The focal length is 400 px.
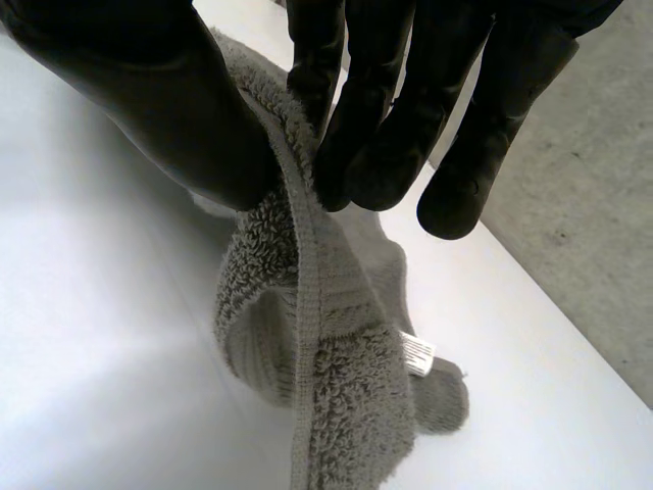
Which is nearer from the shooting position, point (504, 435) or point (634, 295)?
point (504, 435)

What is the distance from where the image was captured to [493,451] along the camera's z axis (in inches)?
13.54

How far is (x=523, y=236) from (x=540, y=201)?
0.195ft

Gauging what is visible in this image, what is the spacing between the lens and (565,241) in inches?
23.45

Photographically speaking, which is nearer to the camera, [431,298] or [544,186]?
[431,298]

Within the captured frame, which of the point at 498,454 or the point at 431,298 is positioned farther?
the point at 431,298

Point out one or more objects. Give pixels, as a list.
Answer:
- white label (416,355)

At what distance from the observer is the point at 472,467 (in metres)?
0.321

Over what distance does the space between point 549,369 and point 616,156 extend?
30.2 centimetres

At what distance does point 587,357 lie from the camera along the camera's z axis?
557 millimetres

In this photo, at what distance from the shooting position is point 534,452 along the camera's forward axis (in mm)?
369

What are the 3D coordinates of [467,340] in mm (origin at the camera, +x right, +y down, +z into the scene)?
(159, 108, 440)

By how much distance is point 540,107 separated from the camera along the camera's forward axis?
0.594m

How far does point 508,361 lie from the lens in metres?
0.451

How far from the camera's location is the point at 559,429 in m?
0.415

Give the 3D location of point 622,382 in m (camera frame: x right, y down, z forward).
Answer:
(0.425, 0.199, 0.563)

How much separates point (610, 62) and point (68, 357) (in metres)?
0.685

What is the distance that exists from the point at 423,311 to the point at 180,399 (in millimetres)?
270
